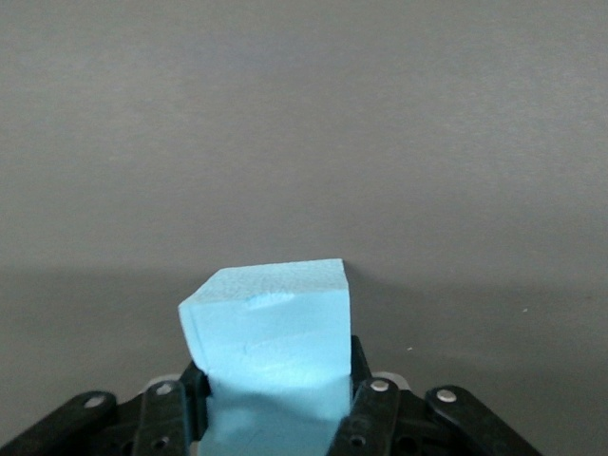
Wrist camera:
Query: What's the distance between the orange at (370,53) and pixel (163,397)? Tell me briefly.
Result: I can't answer that: there isn't an orange in the photo.
